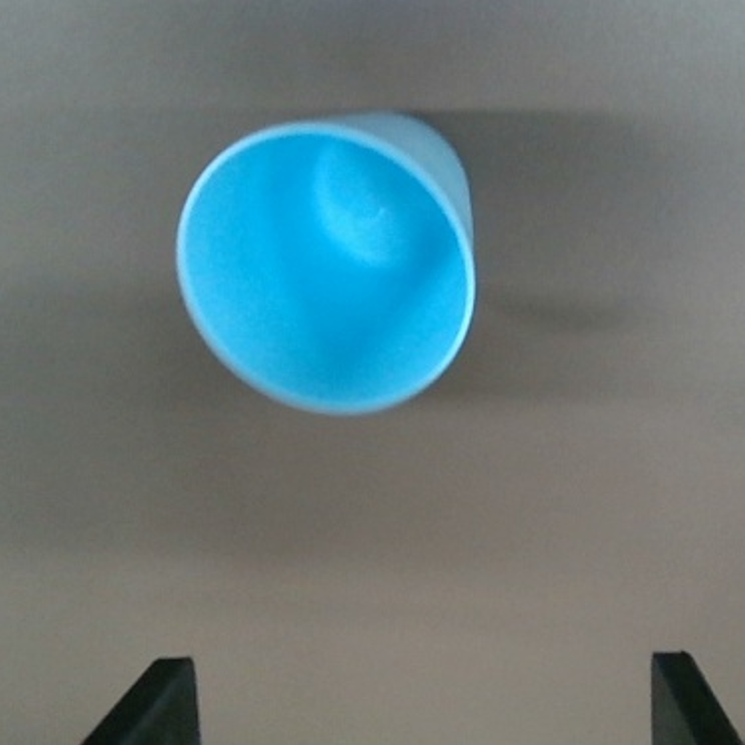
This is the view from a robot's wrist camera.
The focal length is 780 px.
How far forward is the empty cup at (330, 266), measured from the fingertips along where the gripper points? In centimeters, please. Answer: 12.7 cm
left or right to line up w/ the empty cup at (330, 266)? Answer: Left
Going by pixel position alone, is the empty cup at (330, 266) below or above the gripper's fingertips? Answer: Above
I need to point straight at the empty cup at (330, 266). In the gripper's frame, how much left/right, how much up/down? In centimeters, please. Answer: Left 4.1 cm, up 8.8 cm
